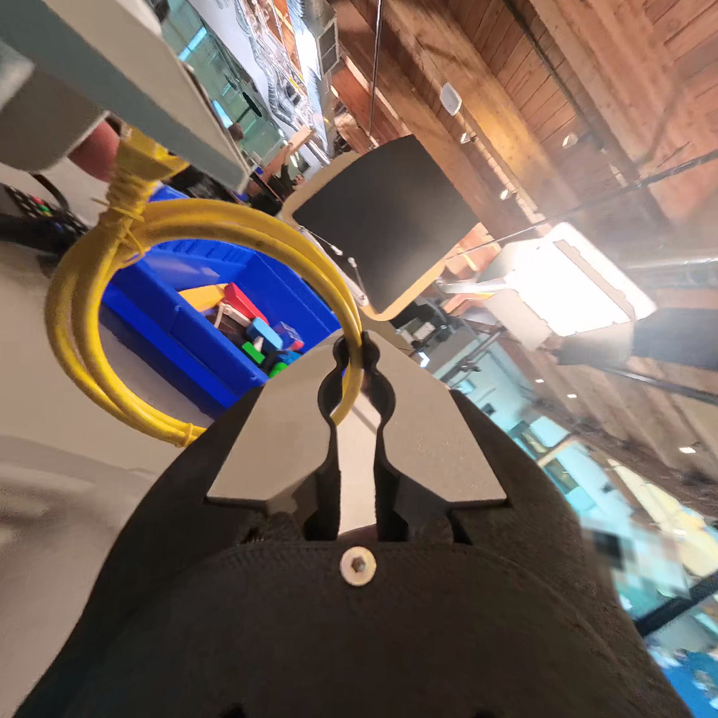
camera depth of the spot at pixel x=570, y=325: 68 centimeters
the spot at pixel x=648, y=402 distance to camera: 459 centimeters
the spot at pixel x=240, y=443 to the spot at pixel x=431, y=522 straight line: 5 centimeters
